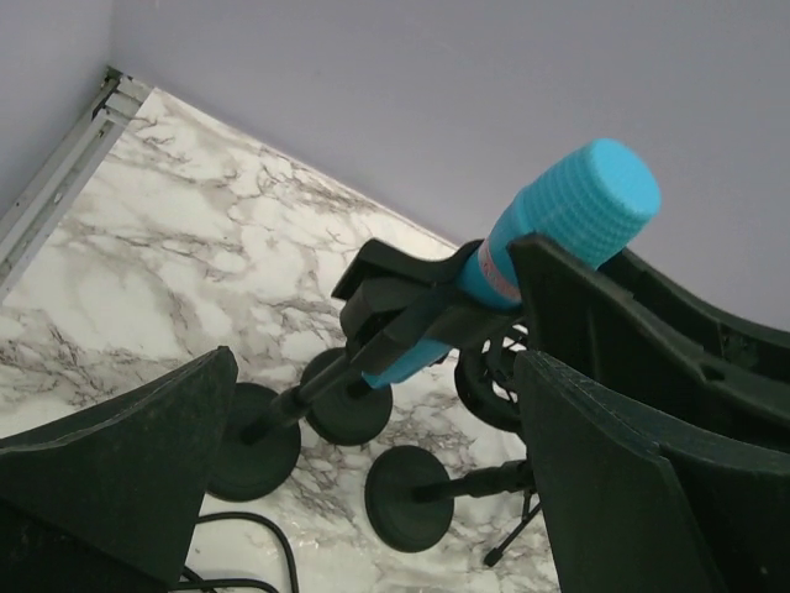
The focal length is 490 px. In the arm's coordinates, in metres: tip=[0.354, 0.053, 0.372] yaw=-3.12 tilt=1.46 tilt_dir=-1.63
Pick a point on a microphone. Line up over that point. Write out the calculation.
Microphone: pixel (599, 197)
Where the gripper would land: (161, 513)
Error right in the picture ~ 0.058 m
Error up in the picture ~ 0.058 m
Picture right, in the arm's axes = (cos(yaw), sin(yaw)) = (cos(-3.12), sin(-3.12)) = (-1.000, -0.022)
Picture up, in the arm's axes = (-sin(yaw), cos(yaw)) = (0.022, -1.000)
Move = error right * picture right + error up * picture up = 0.058 * (-1.000, -0.022) + 0.058 * (0.022, -1.000) = (-0.057, -0.059) m
Goal = tip + move = (0.354, 0.053) + (-0.057, -0.059) = (0.297, -0.006) m
Length of the move = sqrt((-0.057)**2 + (-0.059)**2) = 0.082 m
Lined up before moving (within 0.02 m)? 0.082 >= 0.02, so no
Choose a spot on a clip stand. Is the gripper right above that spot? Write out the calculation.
Clip stand: pixel (410, 488)
Where the gripper would land: (161, 513)
Error right in the picture ~ 0.237 m
Error up in the picture ~ 0.042 m
Picture right, in the arm's axes = (cos(yaw), sin(yaw)) = (cos(-3.12), sin(-3.12)) = (-1.000, -0.022)
Picture up, in the arm's axes = (-sin(yaw), cos(yaw)) = (0.022, -1.000)
Move = error right * picture right + error up * picture up = 0.237 * (-1.000, -0.022) + 0.042 * (0.022, -1.000) = (-0.236, -0.047) m
Goal = tip + move = (0.354, 0.053) + (-0.236, -0.047) = (0.118, 0.006) m
Length of the move = sqrt((-0.236)**2 + (-0.047)**2) = 0.241 m
Lined up (within 0.02 m)? 0.241 >= 0.02, so no
